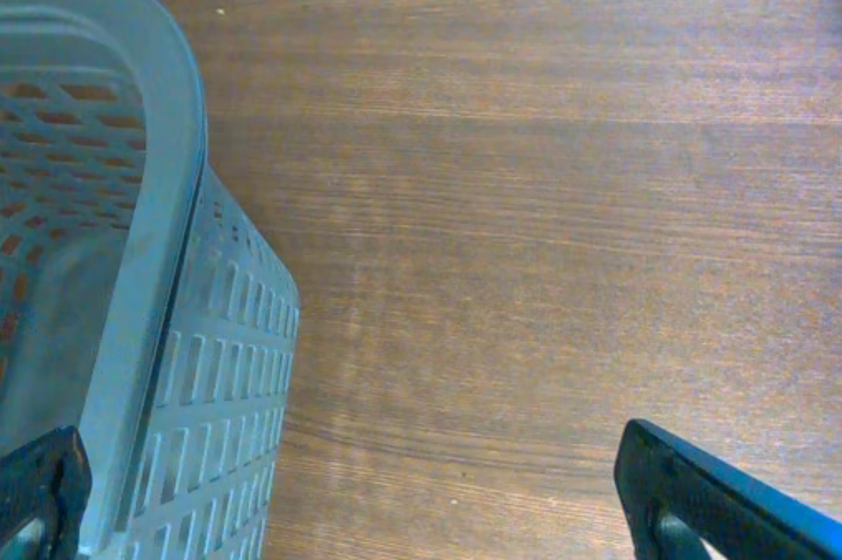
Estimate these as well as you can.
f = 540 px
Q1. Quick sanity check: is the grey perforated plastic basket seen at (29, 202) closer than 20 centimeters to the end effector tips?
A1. No.

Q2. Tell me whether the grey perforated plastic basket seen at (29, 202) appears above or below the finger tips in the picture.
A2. Above.

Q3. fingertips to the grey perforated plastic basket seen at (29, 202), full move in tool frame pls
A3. 23.7 centimeters left; 5.9 centimeters down; 29.5 centimeters forward.

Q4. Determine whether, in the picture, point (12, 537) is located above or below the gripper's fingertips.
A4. Below.

